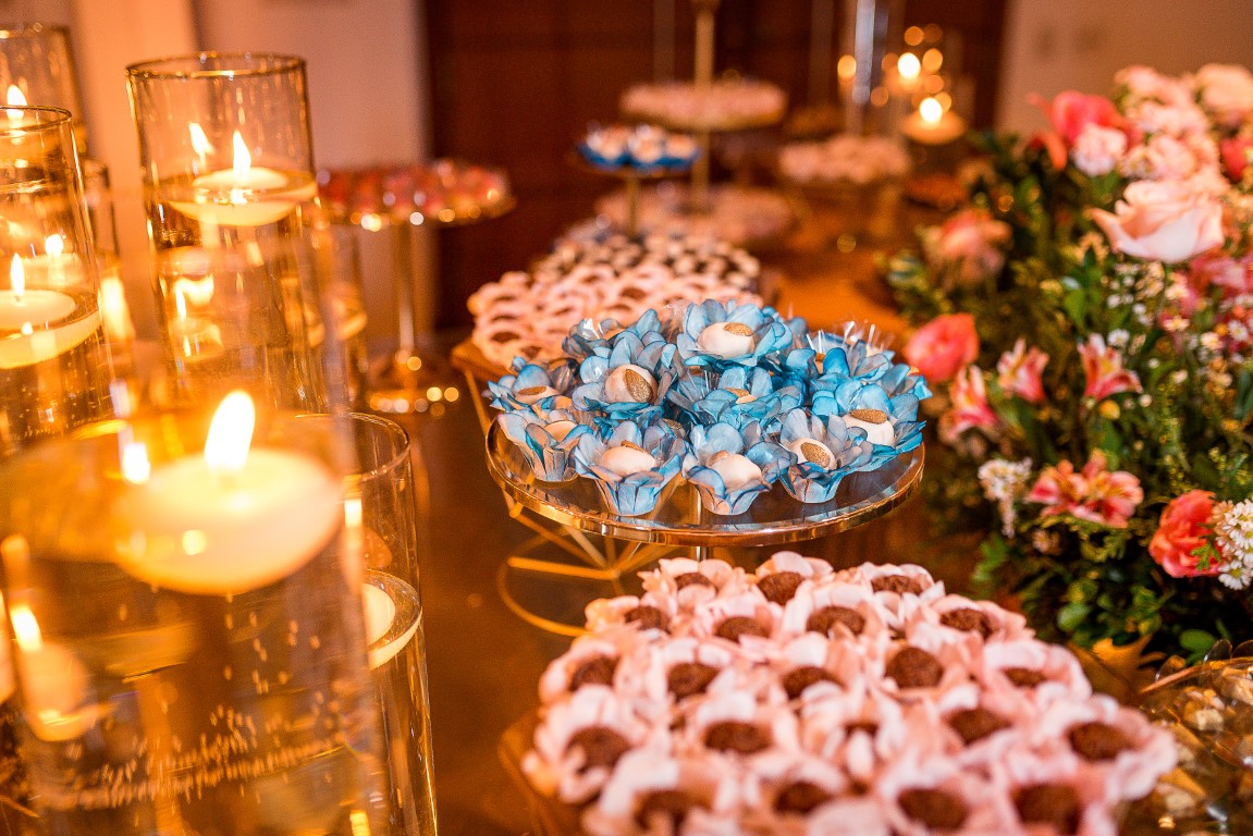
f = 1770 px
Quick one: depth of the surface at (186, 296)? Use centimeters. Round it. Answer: approx. 96 centimeters
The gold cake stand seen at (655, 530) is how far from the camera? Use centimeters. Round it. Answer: approx. 86 centimeters
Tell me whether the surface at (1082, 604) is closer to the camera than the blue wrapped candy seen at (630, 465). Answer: no
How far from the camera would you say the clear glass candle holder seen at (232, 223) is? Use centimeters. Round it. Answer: approx. 99 centimeters
